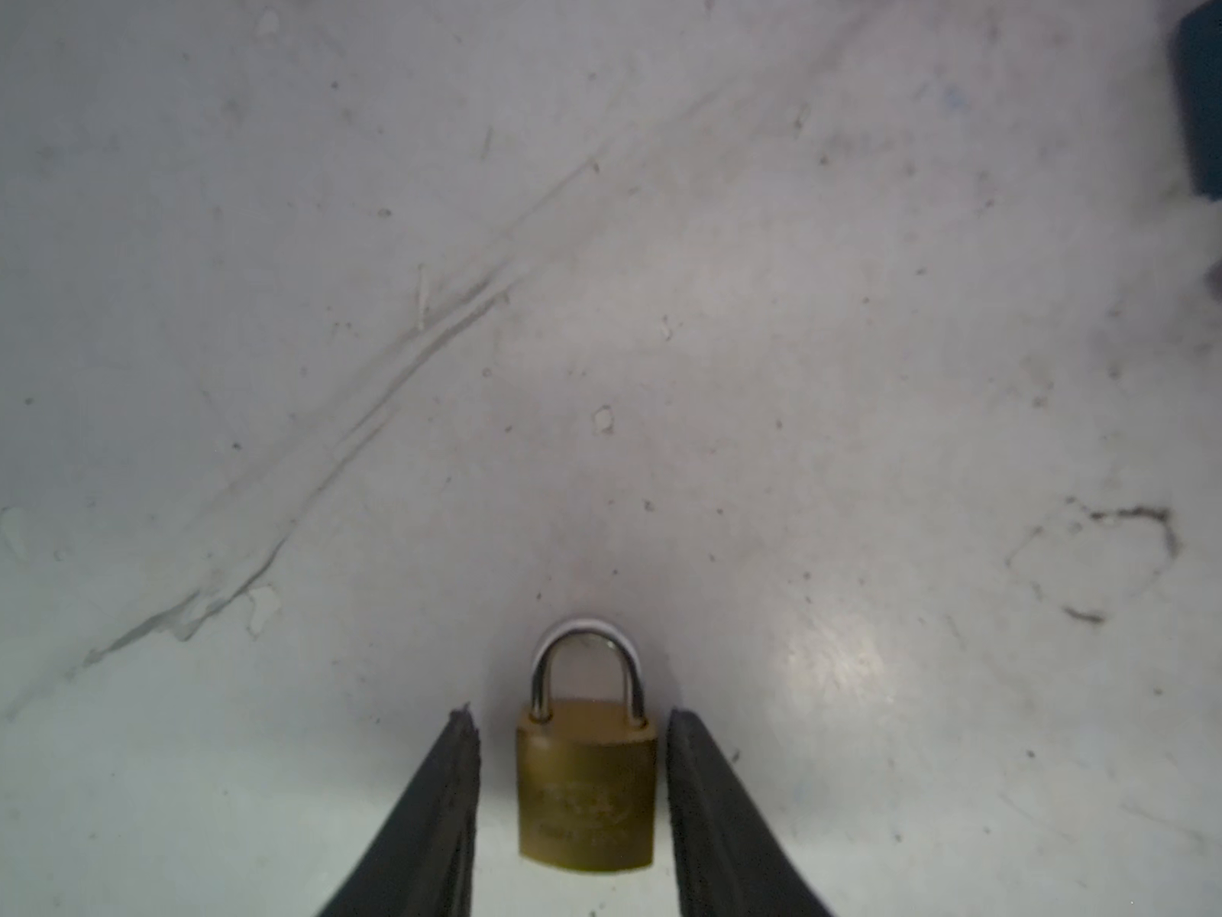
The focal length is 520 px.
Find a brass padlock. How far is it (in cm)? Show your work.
Position in the image: (583, 743)
Edges: (516, 745), (655, 745)
Apparent size = 655 - 516 = 139 px
Actual size ≈ 2.5 cm
Depth = focal length * actual size / apparent size = 520 * 2.5 / 139 = 9.4 cm
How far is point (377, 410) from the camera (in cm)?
9.4
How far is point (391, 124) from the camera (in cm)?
8.6
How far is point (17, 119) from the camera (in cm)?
9.3
